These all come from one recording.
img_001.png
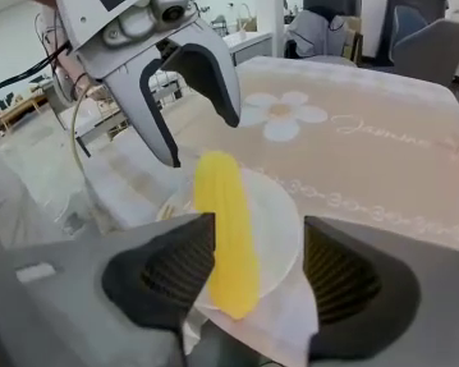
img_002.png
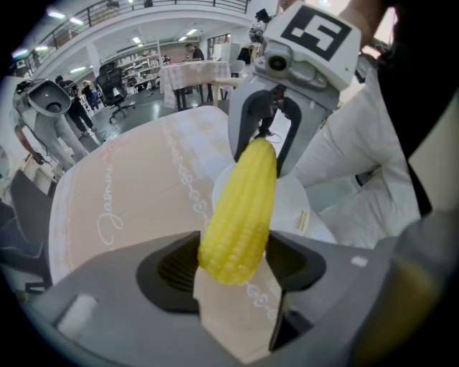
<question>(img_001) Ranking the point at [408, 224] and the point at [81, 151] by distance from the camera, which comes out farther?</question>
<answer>The point at [81, 151]</answer>
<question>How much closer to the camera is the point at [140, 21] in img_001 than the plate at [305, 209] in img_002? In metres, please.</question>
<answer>0.032 meters</answer>
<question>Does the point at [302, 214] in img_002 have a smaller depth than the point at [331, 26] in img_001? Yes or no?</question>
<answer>Yes</answer>
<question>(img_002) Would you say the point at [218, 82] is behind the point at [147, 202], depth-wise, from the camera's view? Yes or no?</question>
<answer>Yes</answer>
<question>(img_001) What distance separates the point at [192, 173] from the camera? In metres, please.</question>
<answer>0.281 meters</answer>
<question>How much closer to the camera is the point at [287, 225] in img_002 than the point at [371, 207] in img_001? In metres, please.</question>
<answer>0.063 meters</answer>
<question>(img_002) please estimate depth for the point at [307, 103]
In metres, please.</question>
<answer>0.086 meters</answer>
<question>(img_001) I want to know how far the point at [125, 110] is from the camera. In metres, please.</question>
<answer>0.143 meters</answer>
